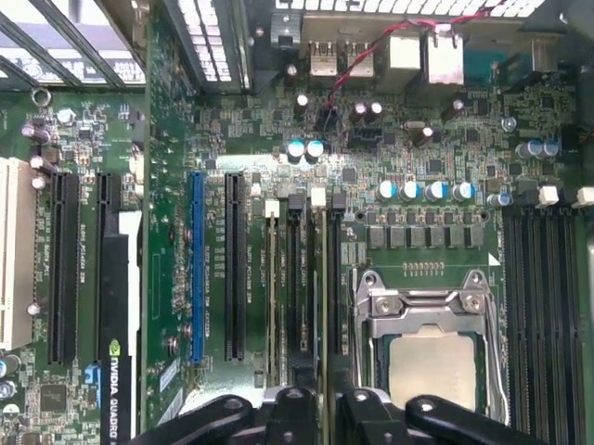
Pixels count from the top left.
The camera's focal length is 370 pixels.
Q: Compute the depth of the spot at x=83, y=49 in camera coordinates. No need to be exact. Don't use digits.
A: six inches
Q: Is the spot at x=169, y=84 nearer the camera than the spot at x=289, y=101, or is it the reverse?
A: the spot at x=169, y=84
Q: Which is at less depth: the white end latches at x=317, y=197 or the spot at x=153, y=95?
A: the spot at x=153, y=95
Q: Which lies at the greater depth: the square metal-framed CPU socket at x=432, y=344 or the spot at x=356, y=391?
A: the square metal-framed CPU socket at x=432, y=344
Q: Report the point-to-point distance between the square metal-framed CPU socket at x=432, y=344 and the white end latches at x=317, y=197. No need to be exact. Don't use digits.
A: four inches
Q: the camera and the spot at x=54, y=296 less than 4.7 inches apart? Yes or no?
A: no
